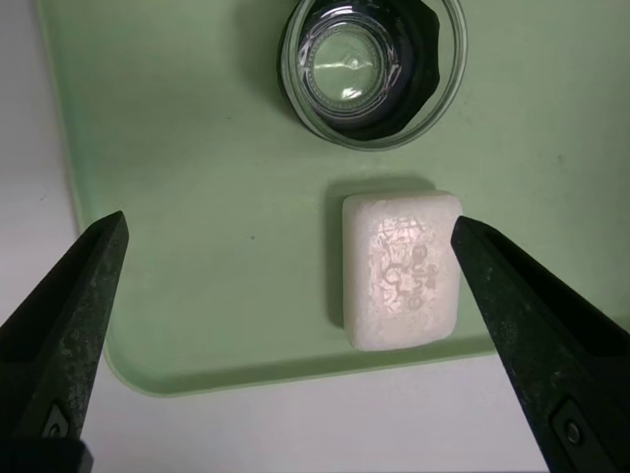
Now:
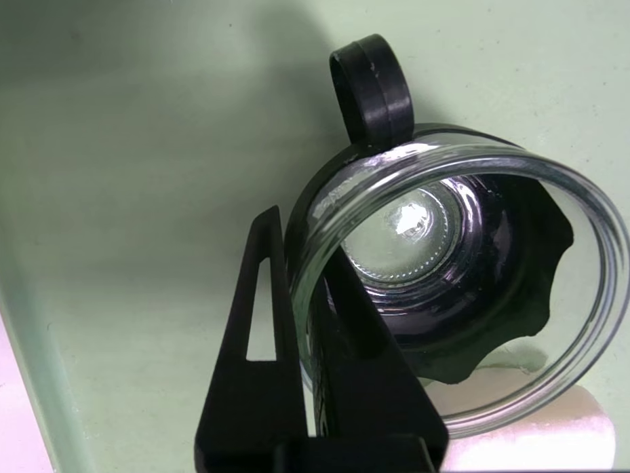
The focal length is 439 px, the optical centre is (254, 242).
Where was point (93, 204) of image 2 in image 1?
[121, 55]
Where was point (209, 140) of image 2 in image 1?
[200, 13]
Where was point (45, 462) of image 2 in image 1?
hidden
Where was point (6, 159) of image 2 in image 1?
[64, 20]
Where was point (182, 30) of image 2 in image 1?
out of view
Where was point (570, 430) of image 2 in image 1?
[430, 204]
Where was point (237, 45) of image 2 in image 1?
out of view
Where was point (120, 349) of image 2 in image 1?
[133, 166]
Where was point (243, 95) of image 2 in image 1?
out of view
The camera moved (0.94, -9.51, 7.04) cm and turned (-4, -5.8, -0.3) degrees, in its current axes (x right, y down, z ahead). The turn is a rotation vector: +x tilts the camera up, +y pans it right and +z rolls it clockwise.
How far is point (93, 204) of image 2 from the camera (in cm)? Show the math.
Match in image 1: (121, 55)
Lens distortion: small
Without the rotation = (121, 55) rotated by (4, 5.8, 0.3) degrees = (166, 22)
Disparity in y = 22 - 204 = -182 px
Pixels from centre = 22 - 242 = -220 px
Depth = (focal length * move down - pixels from centre * move ahead) / disparity = (439 * (-9.51) - (-220) * 7.04) / (-182) = (-4174.89 - (-1548.8)) / (-182) = -2626.09 / (-182) = 14.4 cm
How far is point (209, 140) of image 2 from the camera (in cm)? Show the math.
Match in image 1: (200, 13)
Lens distortion: small
Without the rotation = (200, 13) rotated by (4, 5.8, 0.3) degrees = (245, -26)
Disparity in y = -26 - 140 = -166 px
Pixels from centre = -26 - 242 = -268 px
Depth = (focal length * move down - pixels from centre * move ahead) / disparity = (439 * (-9.51) - (-268) * 7.04) / (-166) = (-4174.89 - (-1886.72)) / (-166) = -2288.17 / (-166) = 13.8 cm
